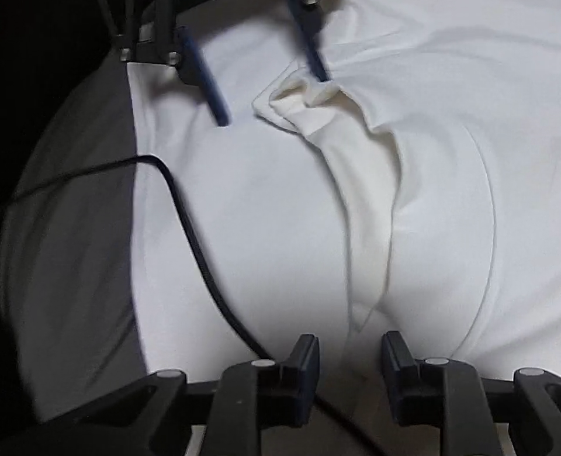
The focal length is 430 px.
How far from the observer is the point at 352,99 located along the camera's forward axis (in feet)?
0.682

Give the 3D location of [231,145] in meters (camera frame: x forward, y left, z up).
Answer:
(0.234, 0.027, 0.044)

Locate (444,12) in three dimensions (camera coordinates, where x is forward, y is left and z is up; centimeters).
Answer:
(24.7, -10.3, 14.4)

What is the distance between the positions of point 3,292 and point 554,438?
0.297 meters

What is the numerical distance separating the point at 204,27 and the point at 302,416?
11.12 inches

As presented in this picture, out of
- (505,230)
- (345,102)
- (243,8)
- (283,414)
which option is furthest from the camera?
(243,8)

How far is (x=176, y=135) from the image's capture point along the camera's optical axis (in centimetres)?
25.1

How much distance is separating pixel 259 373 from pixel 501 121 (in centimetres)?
16.6

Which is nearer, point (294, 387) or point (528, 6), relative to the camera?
point (294, 387)

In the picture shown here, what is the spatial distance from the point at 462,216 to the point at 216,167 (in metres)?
0.128

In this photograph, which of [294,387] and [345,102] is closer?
[294,387]

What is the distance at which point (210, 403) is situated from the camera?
0.307 ft

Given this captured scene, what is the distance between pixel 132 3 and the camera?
20.7cm

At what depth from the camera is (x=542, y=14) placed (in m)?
0.225

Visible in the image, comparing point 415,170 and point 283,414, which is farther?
point 415,170

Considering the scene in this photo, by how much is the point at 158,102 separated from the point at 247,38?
0.238 feet

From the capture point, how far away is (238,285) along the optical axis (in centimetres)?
19.4

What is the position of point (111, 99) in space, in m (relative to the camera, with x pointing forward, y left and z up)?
(0.289, 0.124, 0.091)

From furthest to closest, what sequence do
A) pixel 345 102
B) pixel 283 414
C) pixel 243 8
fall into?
pixel 243 8 > pixel 345 102 > pixel 283 414

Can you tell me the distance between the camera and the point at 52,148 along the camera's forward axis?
0.288 meters

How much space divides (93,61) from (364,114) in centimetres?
26.6

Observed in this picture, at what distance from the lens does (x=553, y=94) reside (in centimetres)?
18.8

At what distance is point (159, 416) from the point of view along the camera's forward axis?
0.075 m
